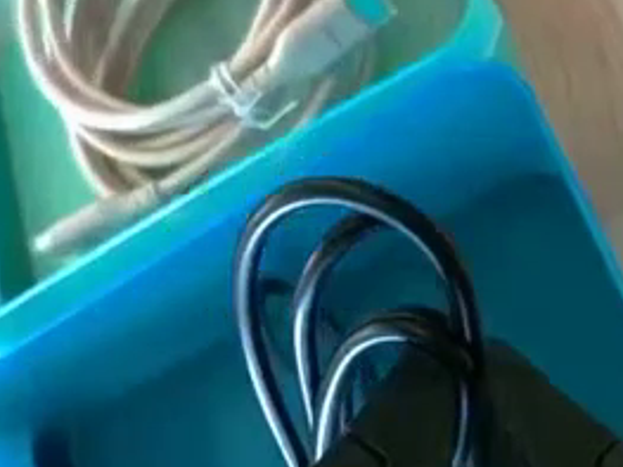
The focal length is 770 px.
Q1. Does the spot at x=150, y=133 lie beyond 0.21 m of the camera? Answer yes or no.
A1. Yes

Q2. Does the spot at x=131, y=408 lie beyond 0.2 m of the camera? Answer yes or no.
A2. Yes

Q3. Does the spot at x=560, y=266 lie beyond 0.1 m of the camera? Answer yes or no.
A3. Yes

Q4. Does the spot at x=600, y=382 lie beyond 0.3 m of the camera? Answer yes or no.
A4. No

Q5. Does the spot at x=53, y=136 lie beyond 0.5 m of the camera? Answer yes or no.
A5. No

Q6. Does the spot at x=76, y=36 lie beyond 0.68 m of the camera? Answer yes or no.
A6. No

